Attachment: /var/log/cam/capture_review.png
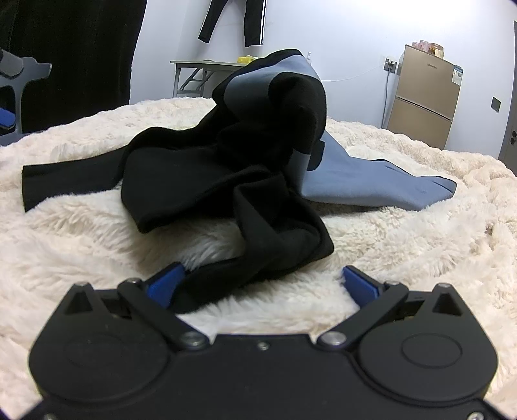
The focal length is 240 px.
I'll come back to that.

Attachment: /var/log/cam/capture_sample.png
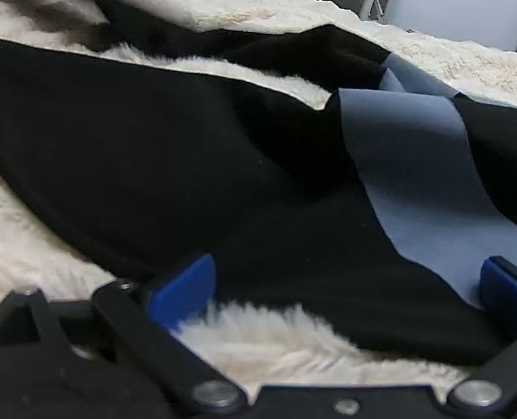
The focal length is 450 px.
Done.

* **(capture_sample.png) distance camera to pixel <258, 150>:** 0.17m
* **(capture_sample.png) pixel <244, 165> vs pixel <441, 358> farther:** pixel <244, 165>
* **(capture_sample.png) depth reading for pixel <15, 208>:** 0.14m
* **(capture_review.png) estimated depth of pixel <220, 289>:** 0.10m
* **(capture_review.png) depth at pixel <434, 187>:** 0.27m
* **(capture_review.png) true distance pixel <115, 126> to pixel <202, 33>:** 1.71m
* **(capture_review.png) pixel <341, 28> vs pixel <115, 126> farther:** pixel <341, 28>
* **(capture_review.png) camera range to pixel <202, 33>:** 1.48m
